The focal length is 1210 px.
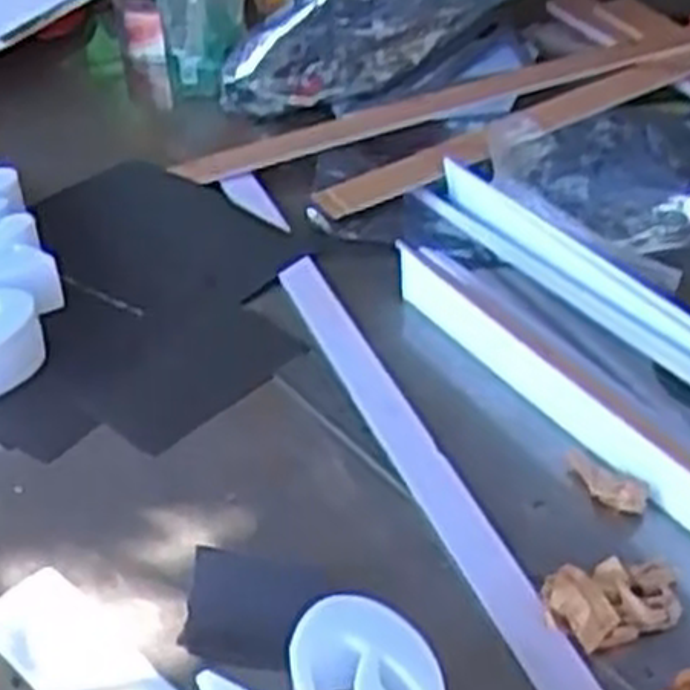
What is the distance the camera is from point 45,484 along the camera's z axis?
0.74 meters

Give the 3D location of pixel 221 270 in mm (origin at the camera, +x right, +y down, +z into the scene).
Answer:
(-92, -55, 895)

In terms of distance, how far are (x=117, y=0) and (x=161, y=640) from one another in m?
0.79

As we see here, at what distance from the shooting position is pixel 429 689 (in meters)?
0.56

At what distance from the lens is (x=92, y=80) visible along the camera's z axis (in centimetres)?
120.9

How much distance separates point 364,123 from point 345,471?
0.40 metres

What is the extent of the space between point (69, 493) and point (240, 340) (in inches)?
6.63

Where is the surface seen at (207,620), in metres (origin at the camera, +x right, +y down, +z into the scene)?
(-0.073, 0.145, 0.637)

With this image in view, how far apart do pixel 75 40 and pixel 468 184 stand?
0.55m

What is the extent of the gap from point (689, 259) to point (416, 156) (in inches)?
8.82

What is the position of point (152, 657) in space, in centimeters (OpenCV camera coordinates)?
(-10.1, 16.3, 63.0)

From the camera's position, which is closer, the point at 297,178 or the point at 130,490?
the point at 130,490

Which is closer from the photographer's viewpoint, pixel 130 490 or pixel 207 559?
pixel 207 559

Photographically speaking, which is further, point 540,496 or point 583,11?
point 583,11

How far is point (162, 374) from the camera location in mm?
811

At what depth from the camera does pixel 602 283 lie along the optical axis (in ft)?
2.70

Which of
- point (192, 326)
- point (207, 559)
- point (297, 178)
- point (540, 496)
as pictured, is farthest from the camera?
point (297, 178)

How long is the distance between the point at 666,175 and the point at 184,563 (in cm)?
47.2

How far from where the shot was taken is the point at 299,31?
1027 millimetres

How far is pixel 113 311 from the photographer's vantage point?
0.87 metres

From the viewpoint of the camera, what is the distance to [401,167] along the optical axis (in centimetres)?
94.4

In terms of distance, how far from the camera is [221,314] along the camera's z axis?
2.826 ft

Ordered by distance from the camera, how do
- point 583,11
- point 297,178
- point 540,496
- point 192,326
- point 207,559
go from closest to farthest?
1. point 207,559
2. point 540,496
3. point 192,326
4. point 297,178
5. point 583,11
